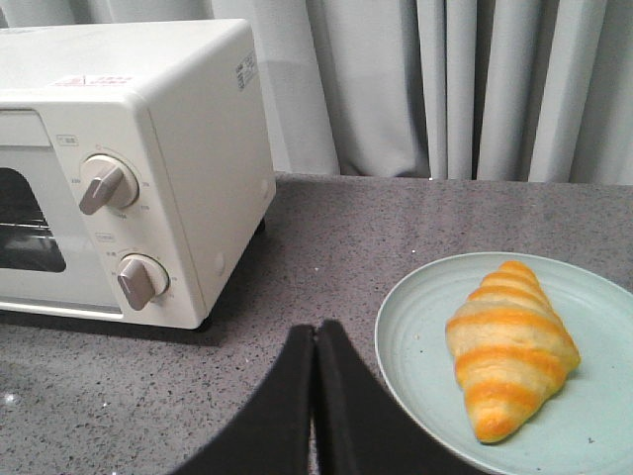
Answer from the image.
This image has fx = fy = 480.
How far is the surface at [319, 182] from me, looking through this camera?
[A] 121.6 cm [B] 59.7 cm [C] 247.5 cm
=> [B]
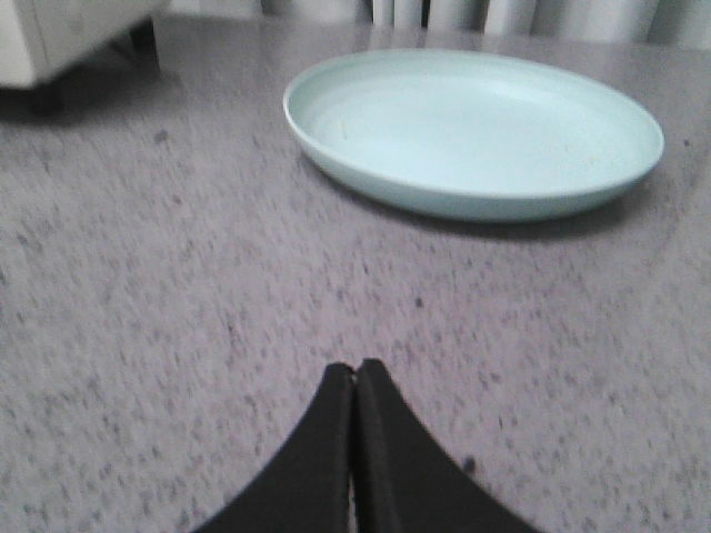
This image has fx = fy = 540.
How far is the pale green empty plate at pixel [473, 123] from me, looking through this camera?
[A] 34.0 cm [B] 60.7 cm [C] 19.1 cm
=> [A]
